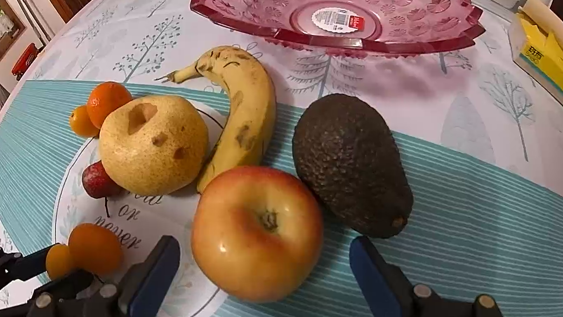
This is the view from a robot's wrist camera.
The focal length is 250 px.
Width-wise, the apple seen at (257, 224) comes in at 58 mm.
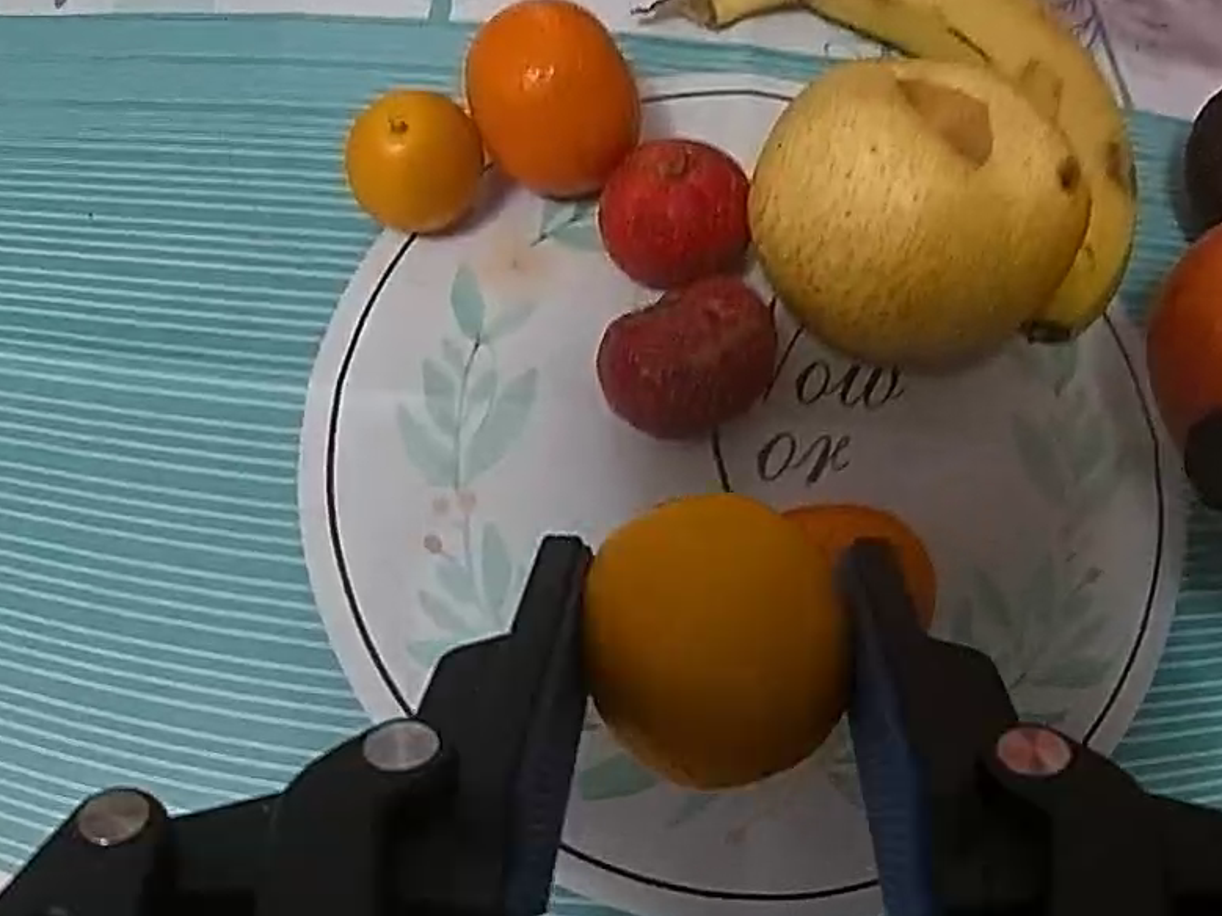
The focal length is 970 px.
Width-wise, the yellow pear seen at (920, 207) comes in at 65 mm.
